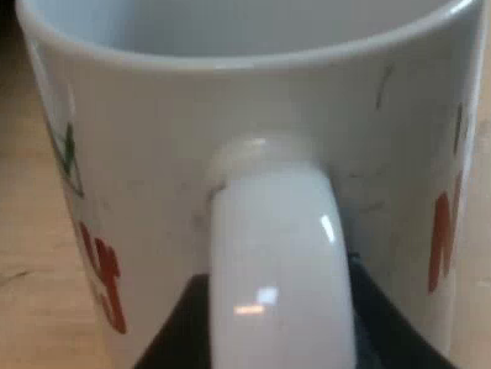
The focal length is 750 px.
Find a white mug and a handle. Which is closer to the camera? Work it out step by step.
White mug: pixel (257, 67), depth ≈ 10.2 cm
Handle: pixel (284, 359), depth ≈ 8.0 cm
Comparison: 8.0 < 10.2
Closer: handle
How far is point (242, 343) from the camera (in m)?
0.081
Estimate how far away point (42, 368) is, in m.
0.197
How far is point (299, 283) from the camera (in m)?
0.086
